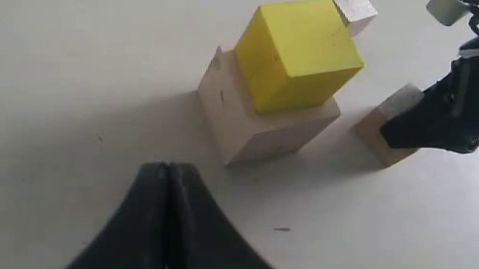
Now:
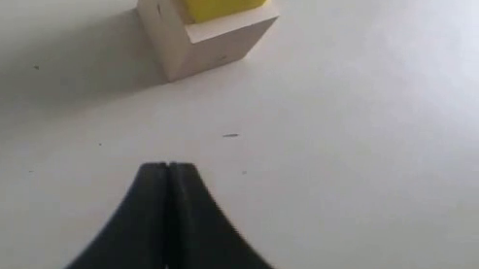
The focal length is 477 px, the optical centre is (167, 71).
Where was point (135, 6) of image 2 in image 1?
[196, 89]
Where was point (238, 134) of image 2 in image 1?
[290, 229]
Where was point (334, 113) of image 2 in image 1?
[391, 219]
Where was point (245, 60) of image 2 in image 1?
[302, 154]
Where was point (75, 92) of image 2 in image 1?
[132, 167]
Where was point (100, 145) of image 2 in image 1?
hidden
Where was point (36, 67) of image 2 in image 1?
[99, 138]
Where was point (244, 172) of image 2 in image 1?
out of view
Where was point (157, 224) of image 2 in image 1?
on the gripper
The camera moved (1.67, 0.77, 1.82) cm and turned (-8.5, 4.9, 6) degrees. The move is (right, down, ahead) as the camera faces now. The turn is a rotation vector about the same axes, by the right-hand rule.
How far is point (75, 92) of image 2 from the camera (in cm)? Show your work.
Match in image 1: (132, 167)
Lens distortion: small
With the camera's turn undone = (132, 167) rotated by (8.5, -4.9, -6) degrees = (98, 101)
Shift in x = 98 − 75 = 23 px
Pixels from centre = 98 − 167 = -69 px
Depth = (focal length × move right − pixels from centre × move ahead) ÷ shift = (477 × 1.67 − (-69) × 1.82) ÷ 23 = (796.59 − (-125.58)) ÷ 23 = 922.17 ÷ 23 = 40.1 cm
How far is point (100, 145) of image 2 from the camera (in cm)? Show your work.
Match in image 1: hidden, so can't triangulate
Depth ≈ 38.0 cm
